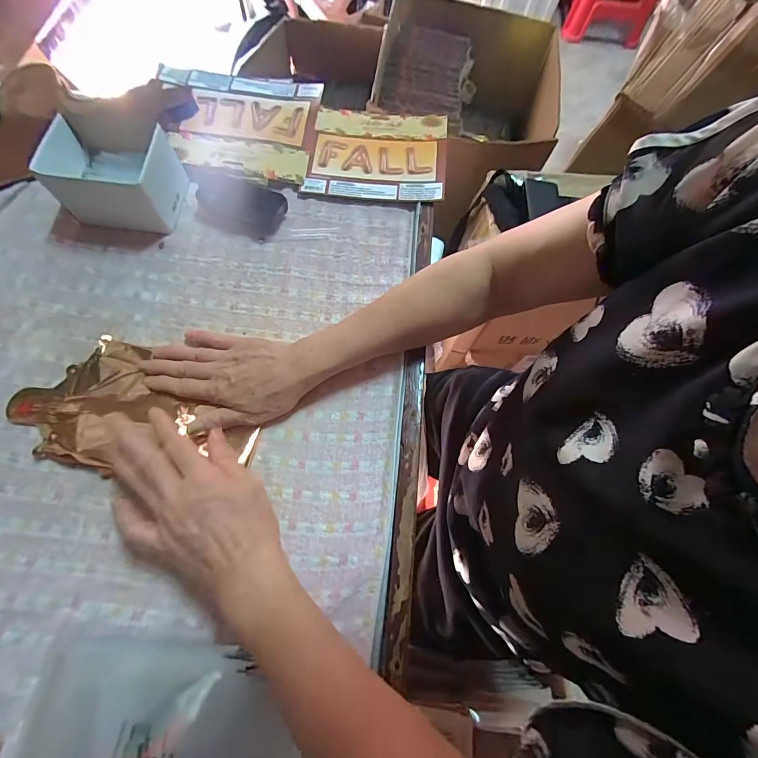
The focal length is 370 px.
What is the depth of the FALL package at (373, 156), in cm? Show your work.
Endpoints: (312, 156), (445, 164)
True span ≈ 18.8 cm
Span in the image = √((445 − 312)² + (164 − 156)²) = 133 px
Depth = focal length × true span ÷ span in the image = 370 × 18.8 ÷ 133 = 52.3 cm
